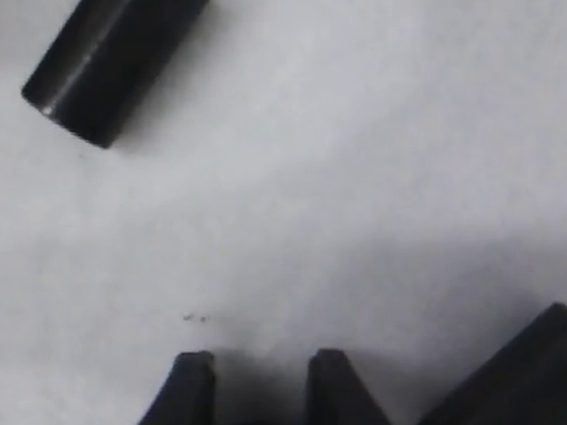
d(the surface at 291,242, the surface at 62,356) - 5.0 centimetres
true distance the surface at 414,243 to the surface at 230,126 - 4.2 centimetres
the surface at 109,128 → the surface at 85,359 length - 4.6 centimetres
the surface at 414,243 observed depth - 12.6 centimetres
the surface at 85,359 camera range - 12.7 centimetres
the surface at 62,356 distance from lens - 12.7 centimetres
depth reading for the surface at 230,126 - 12.6 centimetres
